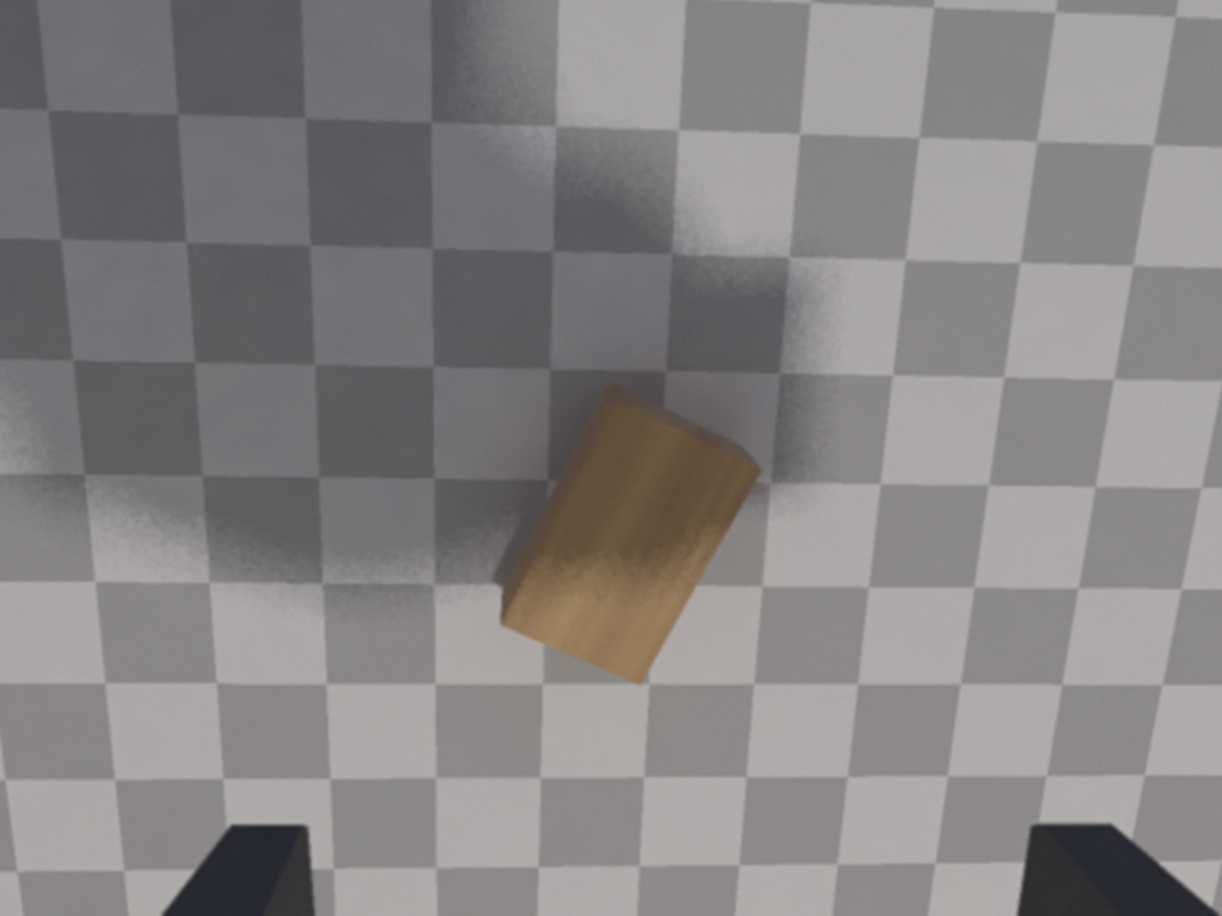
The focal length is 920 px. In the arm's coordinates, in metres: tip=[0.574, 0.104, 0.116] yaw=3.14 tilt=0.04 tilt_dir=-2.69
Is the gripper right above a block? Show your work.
Block: pixel (626, 534)
Spot straight below the gripper: (604, 565)
Error right in the image ~ 0.003 m
Error up in the image ~ 0.005 m
Image right, in the arm's axes = (cos(yaw), sin(yaw)) = (cos(3.14), sin(3.14)) = (-1.000, 0.002)
Image up, in the arm's axes = (-sin(yaw), cos(yaw)) = (-0.002, -1.000)
Move = error right * image right + error up * image up = 0.003 * (-1.000, 0.002) + 0.005 * (-0.002, -1.000) = (-0.003, -0.005) m
Target = tip + move = (0.574, 0.104) + (-0.003, -0.005) = (0.571, 0.099) m
Length of the move = sqrt((-0.003)**2 + (-0.005)**2) = 0.006 m
Lined up (within 0.02 m)? 0.006 < 0.02, so yes
